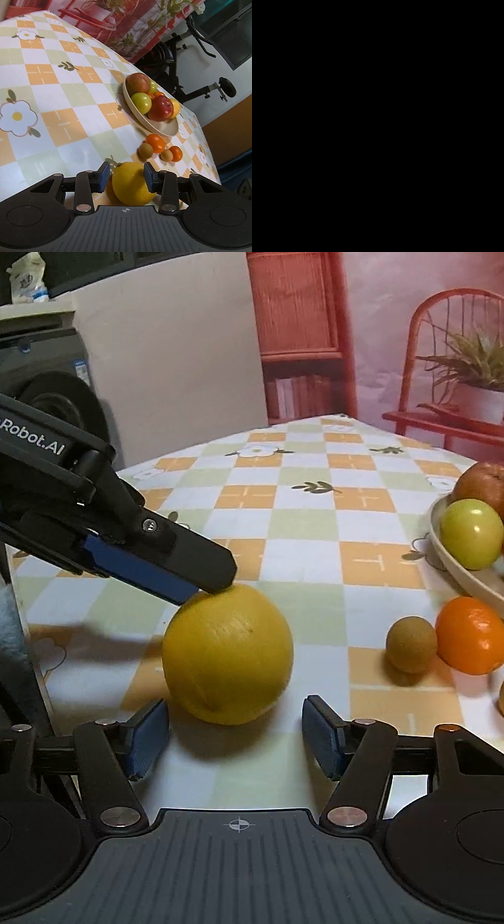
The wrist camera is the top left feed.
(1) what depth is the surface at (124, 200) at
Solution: I'd estimate 14.7 cm.
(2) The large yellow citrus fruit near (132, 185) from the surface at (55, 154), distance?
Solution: I get 10.0 cm.
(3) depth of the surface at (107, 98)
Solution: 29.2 cm, roughly.
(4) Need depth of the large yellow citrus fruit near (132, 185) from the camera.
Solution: The large yellow citrus fruit near (132, 185) sits about 14.4 cm away.
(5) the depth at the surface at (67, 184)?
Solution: Roughly 8.8 cm from the viewpoint.
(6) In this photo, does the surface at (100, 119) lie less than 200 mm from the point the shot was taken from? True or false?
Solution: false
